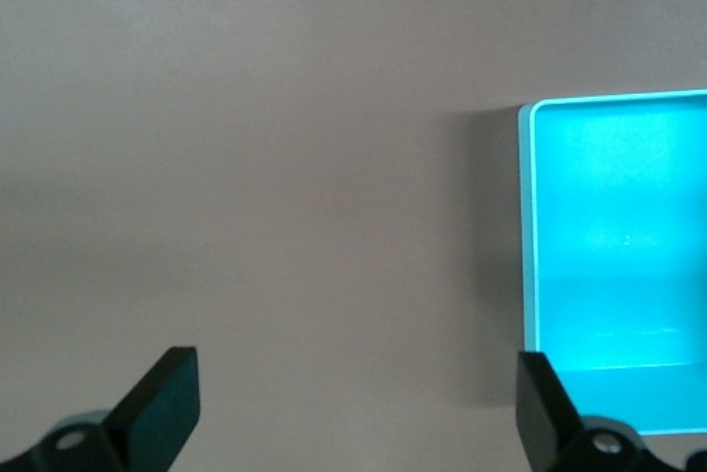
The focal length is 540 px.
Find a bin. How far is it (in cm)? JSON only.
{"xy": [646, 247], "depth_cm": 57.2}
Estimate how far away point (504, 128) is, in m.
0.556
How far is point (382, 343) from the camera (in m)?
0.595
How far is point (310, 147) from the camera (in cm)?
56.2
